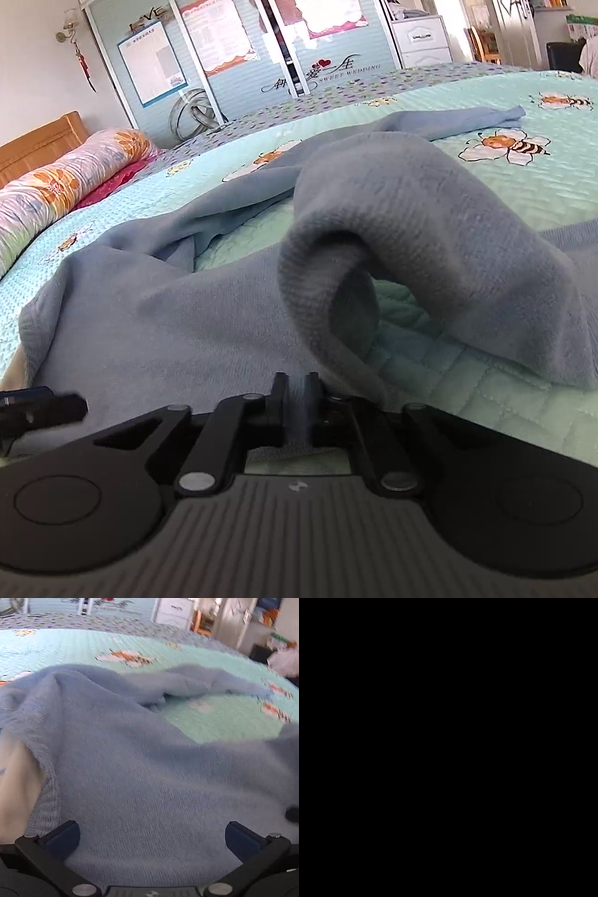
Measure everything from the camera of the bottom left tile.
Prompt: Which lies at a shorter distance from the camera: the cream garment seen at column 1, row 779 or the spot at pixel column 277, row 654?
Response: cream garment seen at column 1, row 779

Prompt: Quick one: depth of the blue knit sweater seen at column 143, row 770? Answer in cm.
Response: 19.6

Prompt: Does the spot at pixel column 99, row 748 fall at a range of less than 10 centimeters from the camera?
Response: no

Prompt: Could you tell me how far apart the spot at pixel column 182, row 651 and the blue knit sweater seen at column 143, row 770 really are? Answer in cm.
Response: 71.0

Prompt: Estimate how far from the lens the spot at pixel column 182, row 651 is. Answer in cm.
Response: 78.9

